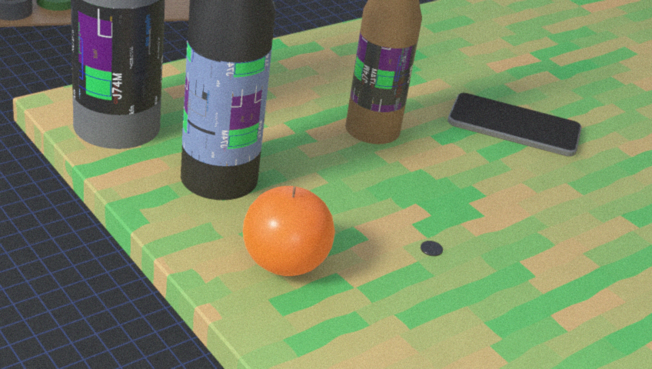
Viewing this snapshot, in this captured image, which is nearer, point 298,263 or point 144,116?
point 298,263

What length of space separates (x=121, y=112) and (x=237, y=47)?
0.178m

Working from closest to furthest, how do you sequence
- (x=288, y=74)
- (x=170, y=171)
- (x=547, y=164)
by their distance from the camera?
(x=170, y=171)
(x=547, y=164)
(x=288, y=74)

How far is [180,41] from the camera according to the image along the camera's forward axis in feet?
9.074

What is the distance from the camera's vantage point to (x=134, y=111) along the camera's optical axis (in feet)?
3.414

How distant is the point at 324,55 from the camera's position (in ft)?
4.170

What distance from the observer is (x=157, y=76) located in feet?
3.425

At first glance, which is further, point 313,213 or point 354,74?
point 354,74

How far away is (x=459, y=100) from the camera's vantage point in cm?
120.7

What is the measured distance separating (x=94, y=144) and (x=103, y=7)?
6.05 inches

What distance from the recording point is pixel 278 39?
1290 mm

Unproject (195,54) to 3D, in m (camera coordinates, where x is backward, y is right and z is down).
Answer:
(-0.935, -0.115, -0.114)

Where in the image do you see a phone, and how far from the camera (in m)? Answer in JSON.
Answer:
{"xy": [515, 124], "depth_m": 1.179}

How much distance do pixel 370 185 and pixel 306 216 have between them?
0.593ft

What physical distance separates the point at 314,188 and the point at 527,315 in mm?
246

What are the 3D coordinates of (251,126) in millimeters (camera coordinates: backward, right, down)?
(-976, -69, -53)

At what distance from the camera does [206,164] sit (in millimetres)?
990

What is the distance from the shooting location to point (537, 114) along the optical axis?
47.30 inches
